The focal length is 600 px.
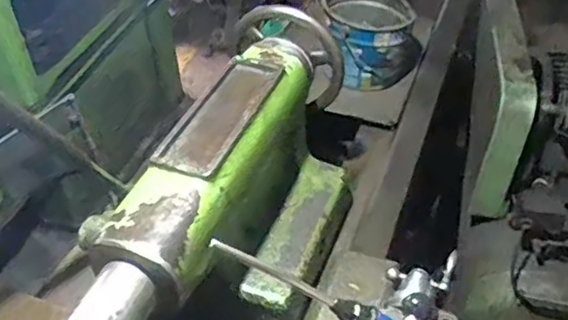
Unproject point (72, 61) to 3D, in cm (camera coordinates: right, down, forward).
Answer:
(-67.6, -31.2, 192.9)

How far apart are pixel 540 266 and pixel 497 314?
6.69 inches

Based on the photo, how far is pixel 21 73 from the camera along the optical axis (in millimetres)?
1696

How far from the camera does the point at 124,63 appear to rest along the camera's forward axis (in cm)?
221.6

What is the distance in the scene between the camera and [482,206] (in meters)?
1.409

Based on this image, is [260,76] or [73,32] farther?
[73,32]

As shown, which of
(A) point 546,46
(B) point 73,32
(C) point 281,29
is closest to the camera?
(C) point 281,29

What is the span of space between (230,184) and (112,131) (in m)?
1.625

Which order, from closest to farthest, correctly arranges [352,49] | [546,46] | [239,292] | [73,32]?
[239,292]
[352,49]
[546,46]
[73,32]

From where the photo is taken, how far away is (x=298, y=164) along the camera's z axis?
3.228 feet

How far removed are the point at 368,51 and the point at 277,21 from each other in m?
0.388

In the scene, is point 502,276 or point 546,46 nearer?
point 502,276

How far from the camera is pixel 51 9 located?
1855mm

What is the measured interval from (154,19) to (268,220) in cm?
165.0

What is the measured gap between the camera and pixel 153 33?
2335 mm

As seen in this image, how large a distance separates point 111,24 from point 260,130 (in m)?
1.514

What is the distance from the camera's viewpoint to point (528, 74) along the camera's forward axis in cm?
135.3

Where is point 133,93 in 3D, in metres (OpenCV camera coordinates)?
(-0.566, -0.248, 2.260)

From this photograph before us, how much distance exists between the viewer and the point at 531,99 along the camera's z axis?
1316mm

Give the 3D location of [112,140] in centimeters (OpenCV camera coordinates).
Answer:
(-64.0, -7.2, 223.6)

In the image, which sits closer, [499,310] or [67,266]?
[67,266]

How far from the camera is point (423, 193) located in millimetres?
1642

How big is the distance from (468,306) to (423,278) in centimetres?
70.0
